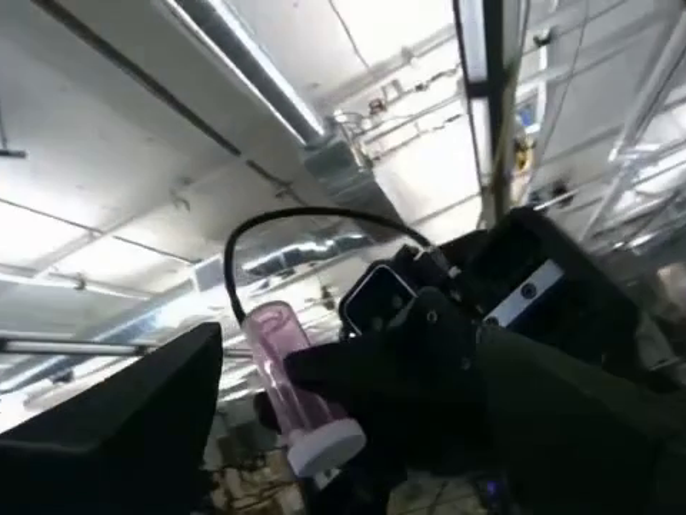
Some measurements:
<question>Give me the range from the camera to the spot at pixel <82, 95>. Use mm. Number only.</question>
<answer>1564</answer>
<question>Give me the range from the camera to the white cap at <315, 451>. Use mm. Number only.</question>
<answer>146</answer>
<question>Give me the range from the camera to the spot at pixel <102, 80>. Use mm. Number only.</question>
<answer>1546</answer>
